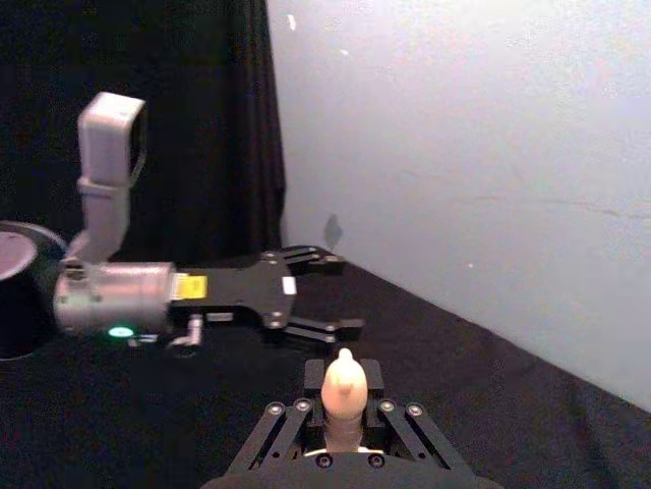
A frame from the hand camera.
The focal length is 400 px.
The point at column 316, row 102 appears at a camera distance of 771 millimeters.
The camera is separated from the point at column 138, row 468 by 313 millimeters.
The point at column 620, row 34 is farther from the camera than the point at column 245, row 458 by 235 millimeters.
